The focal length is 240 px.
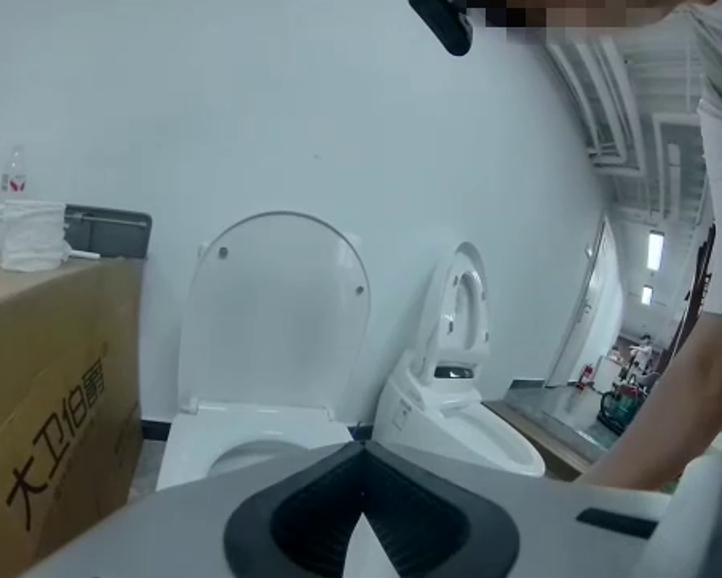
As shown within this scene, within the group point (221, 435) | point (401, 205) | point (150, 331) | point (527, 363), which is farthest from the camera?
point (527, 363)

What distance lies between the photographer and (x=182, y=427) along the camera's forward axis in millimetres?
322

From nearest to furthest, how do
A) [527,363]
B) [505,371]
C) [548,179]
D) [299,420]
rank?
[299,420], [548,179], [505,371], [527,363]

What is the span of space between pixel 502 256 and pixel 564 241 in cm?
90.6

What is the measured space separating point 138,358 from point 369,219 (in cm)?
85.9

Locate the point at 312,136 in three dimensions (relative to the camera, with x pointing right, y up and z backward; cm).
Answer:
(-14.5, 46.6, -67.8)

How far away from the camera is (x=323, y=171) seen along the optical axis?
0.715 m

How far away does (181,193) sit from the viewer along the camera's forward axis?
0.550 metres

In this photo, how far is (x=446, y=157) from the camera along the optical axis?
2.966 feet

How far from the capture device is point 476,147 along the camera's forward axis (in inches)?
38.02

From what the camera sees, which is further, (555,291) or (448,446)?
(555,291)

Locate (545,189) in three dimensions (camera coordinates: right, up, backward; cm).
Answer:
(115.4, 66.4, -128.2)

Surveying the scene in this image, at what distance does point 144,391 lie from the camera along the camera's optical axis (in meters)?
0.568

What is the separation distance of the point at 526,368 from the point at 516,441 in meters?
1.318

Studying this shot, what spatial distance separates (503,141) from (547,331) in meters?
1.549

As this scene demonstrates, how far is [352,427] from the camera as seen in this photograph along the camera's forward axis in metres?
0.983

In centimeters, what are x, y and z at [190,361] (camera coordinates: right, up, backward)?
(-30.3, -12.2, -36.3)

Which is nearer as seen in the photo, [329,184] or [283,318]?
[283,318]

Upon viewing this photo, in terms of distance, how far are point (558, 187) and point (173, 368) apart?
2.282 metres

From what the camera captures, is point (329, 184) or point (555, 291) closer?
point (329, 184)

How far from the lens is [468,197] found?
3.272 ft

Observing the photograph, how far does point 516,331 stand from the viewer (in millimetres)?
1448

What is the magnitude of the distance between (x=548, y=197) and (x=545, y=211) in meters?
0.106
